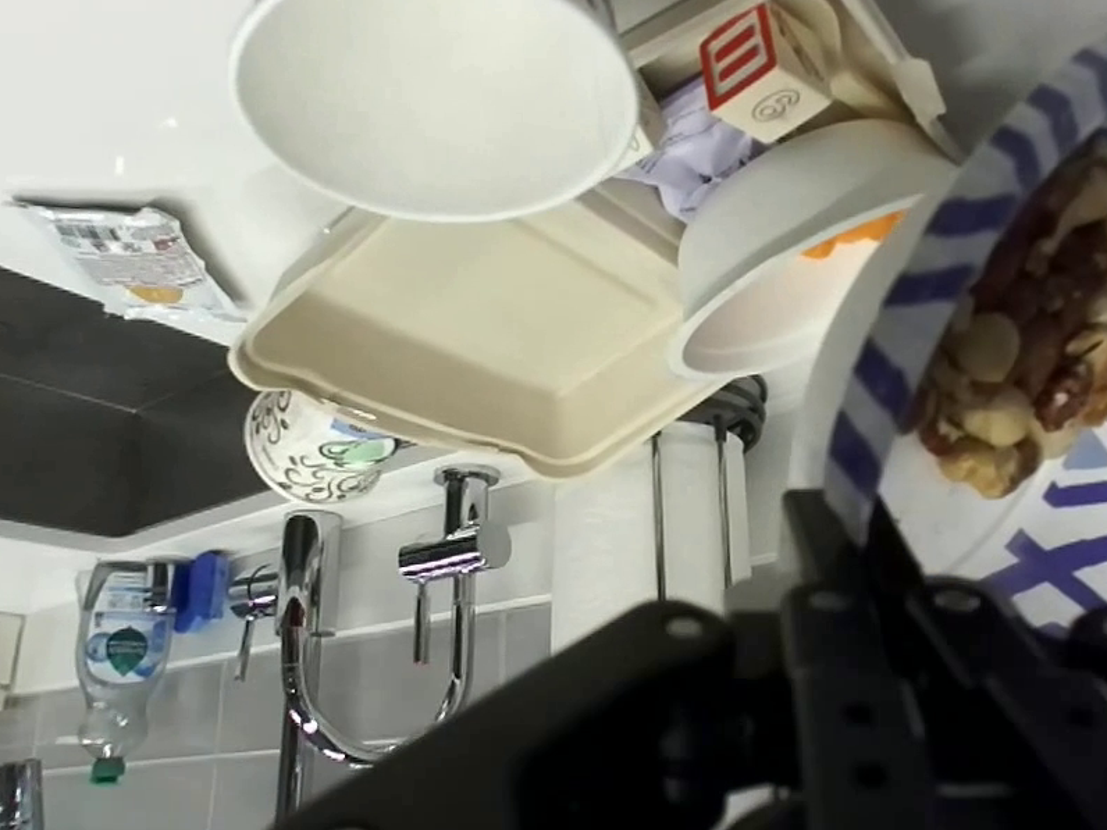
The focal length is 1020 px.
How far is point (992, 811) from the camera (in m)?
0.094
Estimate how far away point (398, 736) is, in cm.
92.4
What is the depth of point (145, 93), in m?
0.387
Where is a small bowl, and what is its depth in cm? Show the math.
Pixel: (317, 456)
Opposite edges: (247, 424), (374, 483)
Apparent span = sqrt((374 - 247)**2 + (483 - 424)**2) = 140 px
Physical span ~ 8.2 cm
Distance from the camera = focal length * physical span / apparent span = 1020 * 8.2 / 140 = 59.7 cm
